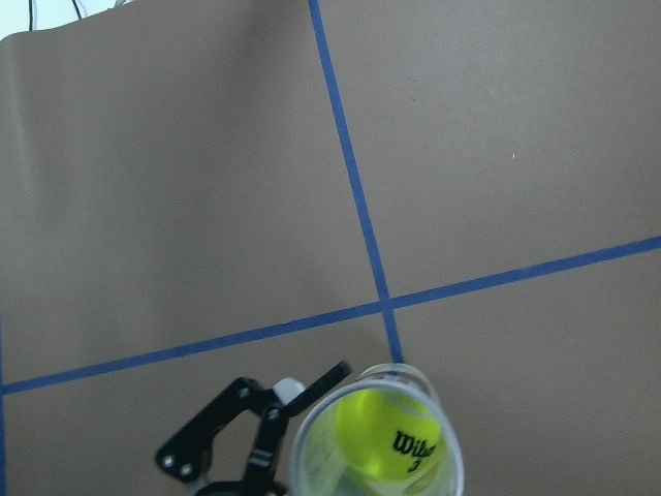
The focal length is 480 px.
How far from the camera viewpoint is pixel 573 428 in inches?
15.31

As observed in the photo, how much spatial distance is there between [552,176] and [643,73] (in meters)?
0.125

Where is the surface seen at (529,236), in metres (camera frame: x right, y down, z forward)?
(0.177, -0.010, 0.424)

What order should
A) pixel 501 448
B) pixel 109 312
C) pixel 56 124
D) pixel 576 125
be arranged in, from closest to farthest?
pixel 501 448 < pixel 576 125 < pixel 109 312 < pixel 56 124

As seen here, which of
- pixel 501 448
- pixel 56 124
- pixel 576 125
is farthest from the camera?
pixel 56 124

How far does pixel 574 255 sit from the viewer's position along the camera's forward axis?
414 mm

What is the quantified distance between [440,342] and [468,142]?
188 mm

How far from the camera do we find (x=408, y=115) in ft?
1.524

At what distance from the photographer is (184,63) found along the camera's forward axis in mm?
520

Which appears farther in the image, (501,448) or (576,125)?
(576,125)

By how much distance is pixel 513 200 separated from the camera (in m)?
0.432

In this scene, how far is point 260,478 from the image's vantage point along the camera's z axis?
23.2 cm

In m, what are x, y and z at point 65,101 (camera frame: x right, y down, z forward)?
(-0.297, -0.164, 0.539)

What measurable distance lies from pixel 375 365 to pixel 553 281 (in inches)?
6.71

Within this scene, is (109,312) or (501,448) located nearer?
(501,448)

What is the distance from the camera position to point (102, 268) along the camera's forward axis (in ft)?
1.619

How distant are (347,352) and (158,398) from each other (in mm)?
188

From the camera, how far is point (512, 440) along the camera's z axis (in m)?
0.395

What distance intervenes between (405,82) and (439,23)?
0.227ft

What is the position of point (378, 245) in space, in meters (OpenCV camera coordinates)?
(0.046, -0.002, 0.447)

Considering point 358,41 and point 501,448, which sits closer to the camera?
point 501,448

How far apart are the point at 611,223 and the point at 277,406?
13.16 inches

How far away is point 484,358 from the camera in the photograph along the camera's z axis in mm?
411
